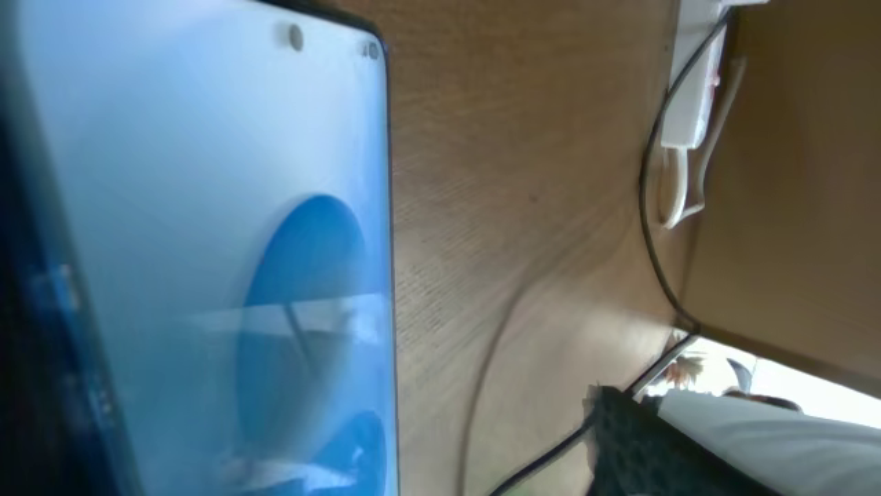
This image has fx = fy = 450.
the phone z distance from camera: 7.3 centimetres
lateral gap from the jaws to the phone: left by 3.9 centimetres
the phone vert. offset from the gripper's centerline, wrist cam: up by 4.8 centimetres
